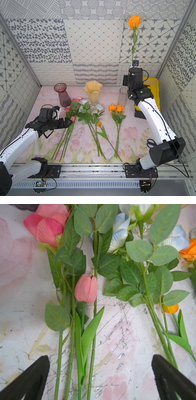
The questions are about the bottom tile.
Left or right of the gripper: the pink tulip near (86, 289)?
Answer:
Left
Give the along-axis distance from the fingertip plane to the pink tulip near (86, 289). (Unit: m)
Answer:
About 0.098 metres
